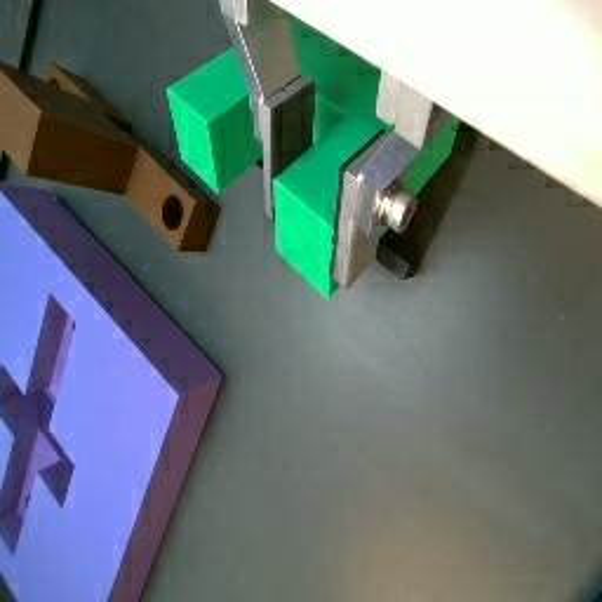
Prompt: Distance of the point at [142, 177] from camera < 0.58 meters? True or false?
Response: True.

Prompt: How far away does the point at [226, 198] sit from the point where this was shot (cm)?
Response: The camera is 28 centimeters from the point at [226, 198].

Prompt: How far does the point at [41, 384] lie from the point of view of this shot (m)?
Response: Approximately 0.31 meters.

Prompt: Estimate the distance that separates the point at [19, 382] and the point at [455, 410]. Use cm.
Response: Somewhere around 33 centimeters.

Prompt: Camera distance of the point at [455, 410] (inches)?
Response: Somewhere near 9 inches.

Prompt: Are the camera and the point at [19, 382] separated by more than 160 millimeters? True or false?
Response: True.

